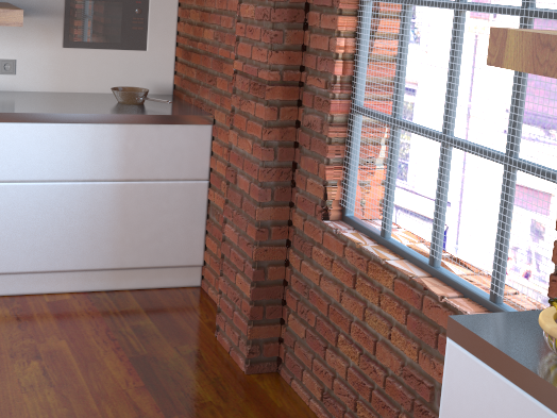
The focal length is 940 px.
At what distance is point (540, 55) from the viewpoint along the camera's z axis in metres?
1.72

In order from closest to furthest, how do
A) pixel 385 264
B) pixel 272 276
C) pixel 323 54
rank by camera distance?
pixel 385 264, pixel 323 54, pixel 272 276

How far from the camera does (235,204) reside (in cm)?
384

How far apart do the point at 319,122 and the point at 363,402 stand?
969 mm

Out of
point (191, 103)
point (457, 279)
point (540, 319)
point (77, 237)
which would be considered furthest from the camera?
point (191, 103)

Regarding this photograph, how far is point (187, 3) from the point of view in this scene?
15.9 ft

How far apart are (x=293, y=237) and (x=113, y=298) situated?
1.20 meters

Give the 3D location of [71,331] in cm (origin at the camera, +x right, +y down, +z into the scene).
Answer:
(-88, 52, 402)

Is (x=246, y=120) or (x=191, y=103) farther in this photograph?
(x=191, y=103)

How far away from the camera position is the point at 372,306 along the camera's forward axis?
310 centimetres

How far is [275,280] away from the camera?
3.73m

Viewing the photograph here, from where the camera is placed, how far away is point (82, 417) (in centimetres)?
330

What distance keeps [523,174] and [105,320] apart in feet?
13.3

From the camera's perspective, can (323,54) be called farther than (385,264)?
Yes

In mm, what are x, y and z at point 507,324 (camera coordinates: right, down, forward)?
(472, 235, 2014)

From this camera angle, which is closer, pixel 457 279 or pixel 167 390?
pixel 457 279

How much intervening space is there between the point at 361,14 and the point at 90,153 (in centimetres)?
165

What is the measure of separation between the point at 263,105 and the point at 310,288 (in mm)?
702

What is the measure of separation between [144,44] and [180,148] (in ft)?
2.75

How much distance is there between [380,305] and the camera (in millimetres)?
3045

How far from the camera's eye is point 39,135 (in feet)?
13.8

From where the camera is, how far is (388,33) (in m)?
3.02

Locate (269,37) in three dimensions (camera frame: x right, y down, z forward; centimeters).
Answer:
(-3, -64, 346)
